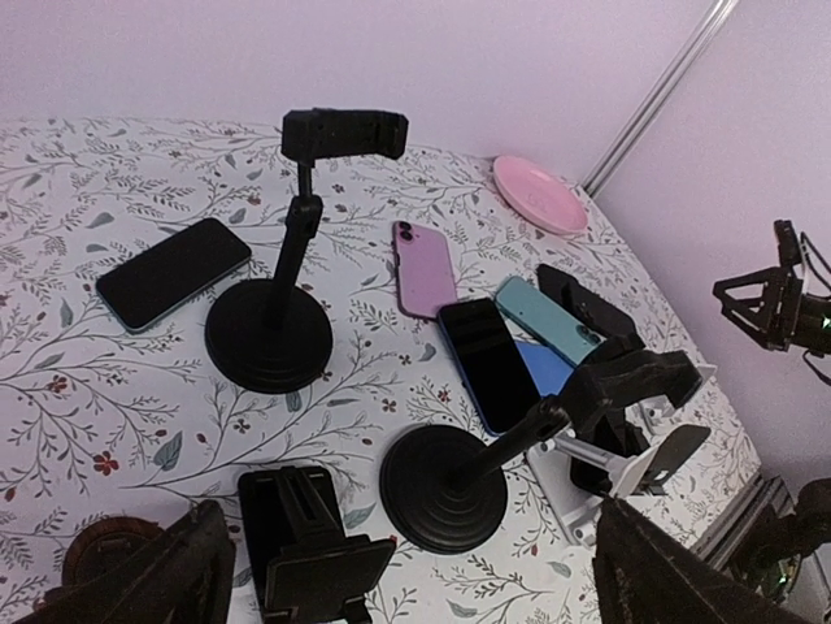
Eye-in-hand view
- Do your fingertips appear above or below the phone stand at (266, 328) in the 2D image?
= below
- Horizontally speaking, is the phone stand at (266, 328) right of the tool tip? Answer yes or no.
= no
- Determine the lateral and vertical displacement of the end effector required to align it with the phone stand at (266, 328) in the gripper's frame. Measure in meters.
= left 0.121; down 0.083
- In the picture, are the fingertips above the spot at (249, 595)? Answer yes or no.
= yes
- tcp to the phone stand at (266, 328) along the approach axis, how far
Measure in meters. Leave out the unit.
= 0.251
